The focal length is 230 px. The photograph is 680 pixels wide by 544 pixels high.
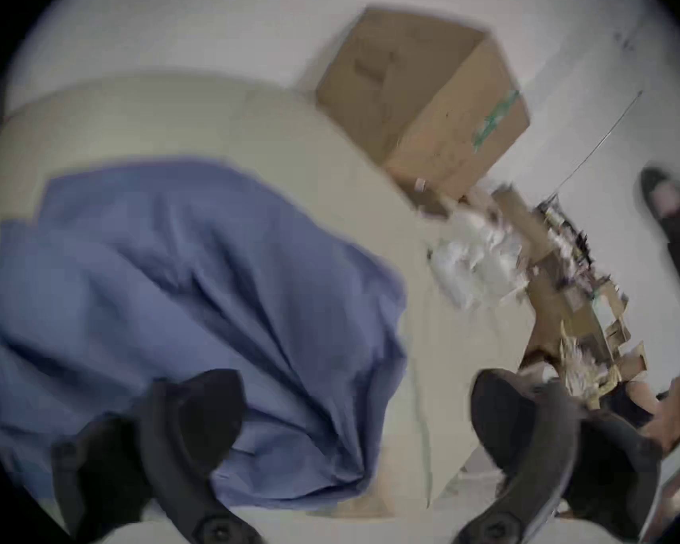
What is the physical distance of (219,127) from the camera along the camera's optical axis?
335 millimetres

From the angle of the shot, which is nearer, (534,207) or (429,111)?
(429,111)

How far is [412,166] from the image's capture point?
0.61 meters

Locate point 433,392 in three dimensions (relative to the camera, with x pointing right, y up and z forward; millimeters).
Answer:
(117, -154, 246)

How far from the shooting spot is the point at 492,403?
0.06 metres

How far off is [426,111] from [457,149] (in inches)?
8.68

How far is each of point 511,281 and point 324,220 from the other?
0.50 metres

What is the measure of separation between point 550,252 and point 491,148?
0.95 meters

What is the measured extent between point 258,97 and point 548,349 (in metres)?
1.47

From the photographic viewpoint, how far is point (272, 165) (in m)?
0.34

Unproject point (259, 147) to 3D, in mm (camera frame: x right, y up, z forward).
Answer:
(-150, 226, 358)

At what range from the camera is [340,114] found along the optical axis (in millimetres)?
689

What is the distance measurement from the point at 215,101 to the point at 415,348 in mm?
656

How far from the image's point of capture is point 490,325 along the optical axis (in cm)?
41.1

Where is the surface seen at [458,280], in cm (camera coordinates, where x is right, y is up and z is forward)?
(23.5, -1.7, 40.9)

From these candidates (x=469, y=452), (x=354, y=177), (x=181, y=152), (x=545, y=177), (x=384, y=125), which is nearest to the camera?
(x=469, y=452)

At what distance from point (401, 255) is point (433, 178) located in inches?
19.00

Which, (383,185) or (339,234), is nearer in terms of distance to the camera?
(339,234)

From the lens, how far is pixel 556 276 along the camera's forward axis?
1.02 meters

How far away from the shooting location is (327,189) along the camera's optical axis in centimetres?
38.3

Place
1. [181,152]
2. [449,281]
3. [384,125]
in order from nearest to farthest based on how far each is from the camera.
[181,152]
[449,281]
[384,125]

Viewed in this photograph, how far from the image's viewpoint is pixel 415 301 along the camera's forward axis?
33.1cm

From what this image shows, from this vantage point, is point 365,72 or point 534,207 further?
point 534,207
